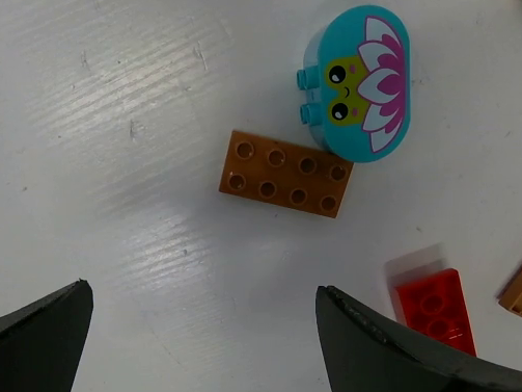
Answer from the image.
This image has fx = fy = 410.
> How big is the gap between the gripper tips and the brown-orange brick at (284,174)? Tell me briefly.
Around 8.7 centimeters, I'd say.
> Is the red brick at (435,310) still farther away than 7.2 centimeters along the line the tool tip is pointing?
No
> sideways move needed to align with the red brick at (435,310)? Tell me briefly.
About 12.2 centimeters to the right.
